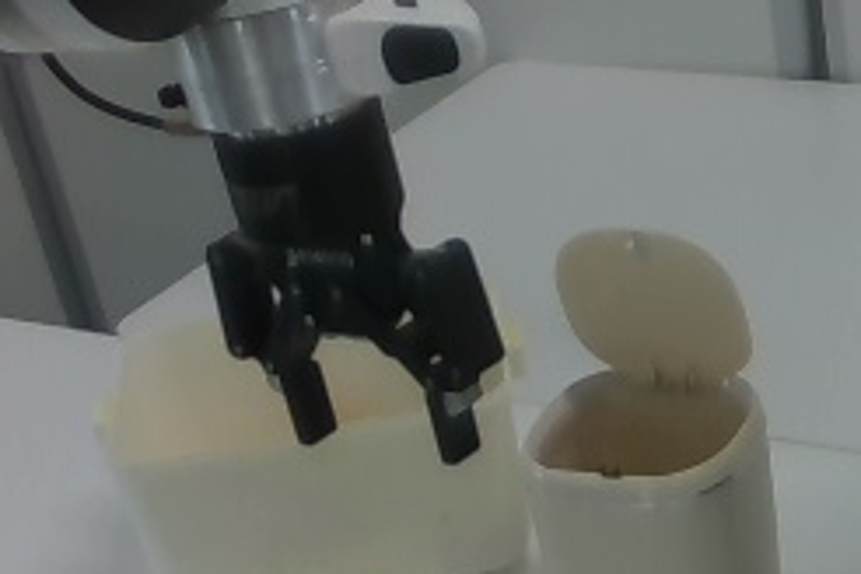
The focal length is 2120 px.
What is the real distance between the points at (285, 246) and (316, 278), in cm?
3.8
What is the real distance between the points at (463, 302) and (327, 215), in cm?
6.9
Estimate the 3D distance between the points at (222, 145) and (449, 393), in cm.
14.5
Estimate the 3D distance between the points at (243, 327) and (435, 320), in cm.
12.5
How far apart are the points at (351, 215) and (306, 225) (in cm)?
2.0
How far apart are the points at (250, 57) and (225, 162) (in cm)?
5.8
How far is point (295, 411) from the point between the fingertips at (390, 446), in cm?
5.0
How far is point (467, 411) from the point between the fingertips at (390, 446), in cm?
6.1
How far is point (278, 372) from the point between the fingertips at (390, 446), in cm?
6.3
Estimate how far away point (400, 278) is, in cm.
95.2
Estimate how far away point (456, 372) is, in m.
0.934
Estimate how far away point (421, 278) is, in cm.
91.9
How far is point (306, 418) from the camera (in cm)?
101.8
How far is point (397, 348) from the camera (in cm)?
94.3
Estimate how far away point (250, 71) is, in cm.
87.7
